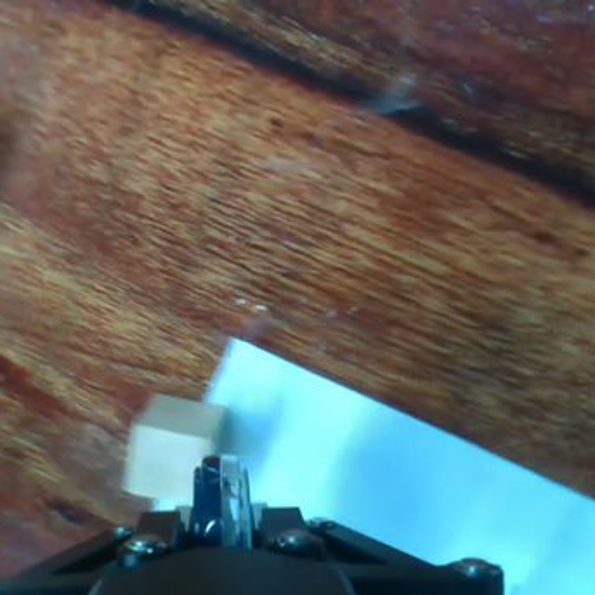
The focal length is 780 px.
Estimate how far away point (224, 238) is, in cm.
29.9
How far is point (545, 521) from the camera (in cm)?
31.0
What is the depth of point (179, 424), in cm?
30.1
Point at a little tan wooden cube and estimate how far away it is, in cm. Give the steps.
Position in the image: (181, 425)
Opposite edges: (164, 498), (183, 400)
Apparent span = √((183 - 164)² + (498 - 400)²) = 100 px
Physical span ≈ 3.9 cm
Depth = focal length · physical span / apparent span = 780 · 3.9 / 100 = 30.4 cm
